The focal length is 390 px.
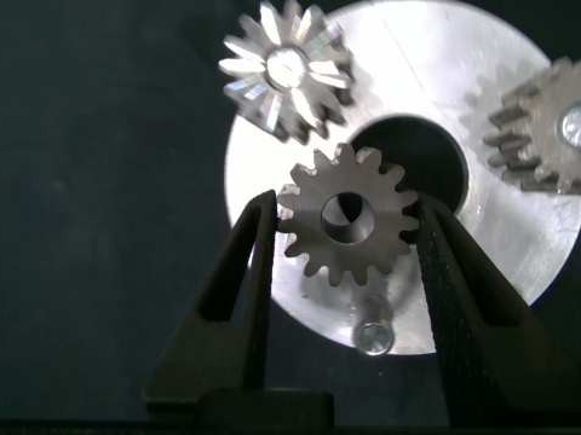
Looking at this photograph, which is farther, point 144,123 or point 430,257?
point 144,123

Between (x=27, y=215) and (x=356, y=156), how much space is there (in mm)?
151

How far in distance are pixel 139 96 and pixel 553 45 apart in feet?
0.547

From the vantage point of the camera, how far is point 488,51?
14.0 centimetres

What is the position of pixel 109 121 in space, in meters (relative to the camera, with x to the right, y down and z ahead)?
(-0.077, -0.041, 0.172)

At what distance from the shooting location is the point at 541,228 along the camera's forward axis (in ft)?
0.468

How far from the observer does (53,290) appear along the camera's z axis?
181 millimetres

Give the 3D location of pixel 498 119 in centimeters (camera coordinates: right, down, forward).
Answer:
(7.4, -3.5, 13.5)

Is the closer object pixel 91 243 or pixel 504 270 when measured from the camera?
pixel 504 270

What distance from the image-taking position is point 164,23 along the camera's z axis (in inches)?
6.52

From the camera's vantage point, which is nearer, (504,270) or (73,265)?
(504,270)

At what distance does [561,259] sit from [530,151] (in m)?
0.052

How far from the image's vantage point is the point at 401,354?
161mm

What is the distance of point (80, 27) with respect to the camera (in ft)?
0.561

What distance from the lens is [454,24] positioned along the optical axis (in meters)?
0.141

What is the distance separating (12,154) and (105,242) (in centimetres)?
5.8

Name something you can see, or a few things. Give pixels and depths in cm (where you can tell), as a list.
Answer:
- small silver-grey planetary gear [347,224]
- white disc [432,61]: 14.4 cm

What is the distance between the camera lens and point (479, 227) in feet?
0.476
